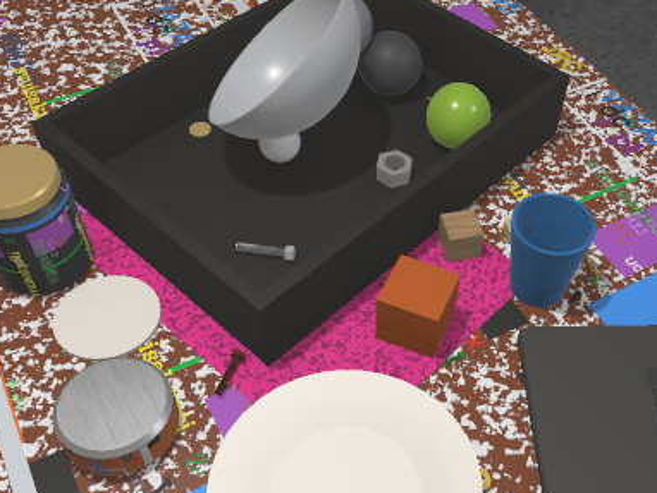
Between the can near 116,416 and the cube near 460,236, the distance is 31.7 centimeters.
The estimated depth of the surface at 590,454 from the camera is 58.6 centimeters.
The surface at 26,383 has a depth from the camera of 65.9 centimeters.
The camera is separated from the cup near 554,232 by 69.2 centimeters.
